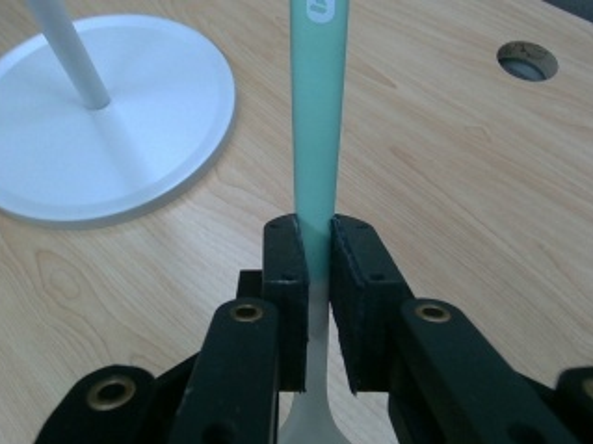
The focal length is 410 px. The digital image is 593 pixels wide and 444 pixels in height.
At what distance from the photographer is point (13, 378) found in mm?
214

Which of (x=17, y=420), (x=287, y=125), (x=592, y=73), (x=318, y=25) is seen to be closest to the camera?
(x=318, y=25)

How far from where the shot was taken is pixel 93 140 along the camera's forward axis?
11.13 inches

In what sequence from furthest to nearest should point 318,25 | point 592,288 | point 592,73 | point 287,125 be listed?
1. point 592,73
2. point 287,125
3. point 592,288
4. point 318,25

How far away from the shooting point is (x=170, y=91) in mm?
307

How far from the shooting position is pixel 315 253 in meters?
0.101

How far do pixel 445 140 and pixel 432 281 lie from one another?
4.51 inches

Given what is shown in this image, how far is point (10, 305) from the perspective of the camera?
0.764 ft

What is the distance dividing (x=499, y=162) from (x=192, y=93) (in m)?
0.232

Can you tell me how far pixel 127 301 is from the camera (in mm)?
237

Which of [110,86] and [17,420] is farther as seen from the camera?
[110,86]

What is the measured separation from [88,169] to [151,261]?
0.082m

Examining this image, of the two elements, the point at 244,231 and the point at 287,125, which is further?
the point at 287,125

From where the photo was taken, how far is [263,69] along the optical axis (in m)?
0.336

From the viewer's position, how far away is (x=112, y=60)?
323 mm

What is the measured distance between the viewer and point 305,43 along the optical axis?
79 mm

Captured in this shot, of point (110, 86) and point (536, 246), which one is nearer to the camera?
point (536, 246)

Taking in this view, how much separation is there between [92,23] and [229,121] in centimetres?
17.1

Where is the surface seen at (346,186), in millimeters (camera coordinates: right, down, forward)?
(34, -25, 282)

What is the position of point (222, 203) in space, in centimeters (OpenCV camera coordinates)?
(-5.1, -1.3, 27.3)

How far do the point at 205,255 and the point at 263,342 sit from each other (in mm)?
199

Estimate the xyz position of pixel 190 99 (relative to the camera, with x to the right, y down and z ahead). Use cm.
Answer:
(-8.1, -9.3, 30.4)

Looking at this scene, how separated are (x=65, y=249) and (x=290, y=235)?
0.710 ft
